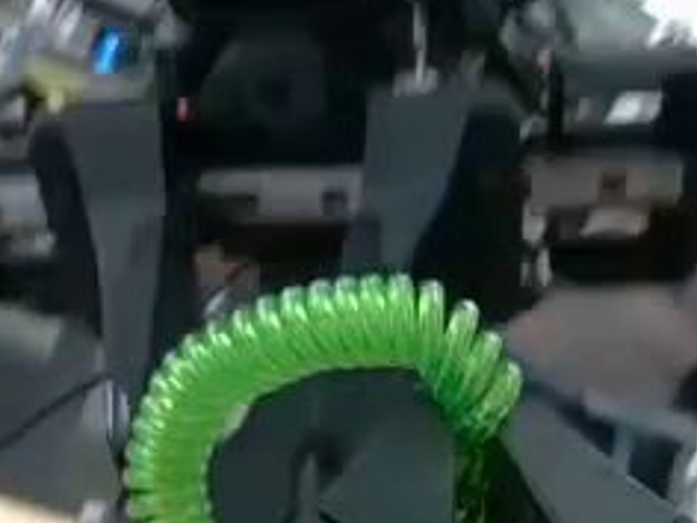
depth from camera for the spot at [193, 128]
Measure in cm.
21.4
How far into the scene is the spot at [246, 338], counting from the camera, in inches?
4.2
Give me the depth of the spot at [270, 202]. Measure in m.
0.215
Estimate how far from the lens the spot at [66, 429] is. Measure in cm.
218.0
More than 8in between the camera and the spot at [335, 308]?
no
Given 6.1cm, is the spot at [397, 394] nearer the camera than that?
no
